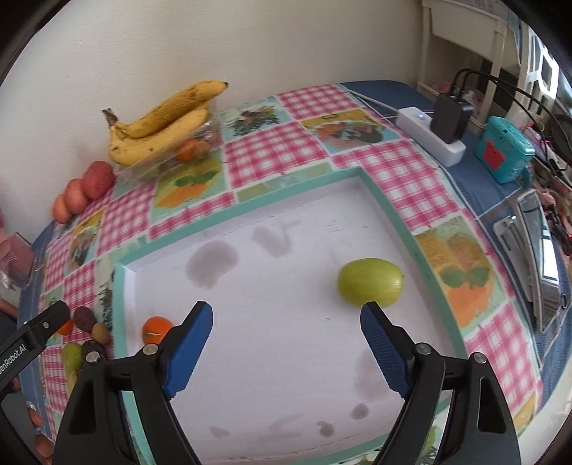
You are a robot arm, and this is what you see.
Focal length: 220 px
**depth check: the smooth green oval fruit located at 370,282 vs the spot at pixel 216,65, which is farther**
The spot at pixel 216,65

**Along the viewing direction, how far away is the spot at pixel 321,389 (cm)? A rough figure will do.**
14 cm

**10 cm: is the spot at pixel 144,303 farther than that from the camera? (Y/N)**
Y

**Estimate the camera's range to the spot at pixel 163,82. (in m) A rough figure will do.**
0.27 m

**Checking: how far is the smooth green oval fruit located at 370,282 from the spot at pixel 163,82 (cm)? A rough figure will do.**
45 cm

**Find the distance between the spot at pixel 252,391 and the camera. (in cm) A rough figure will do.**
15 cm

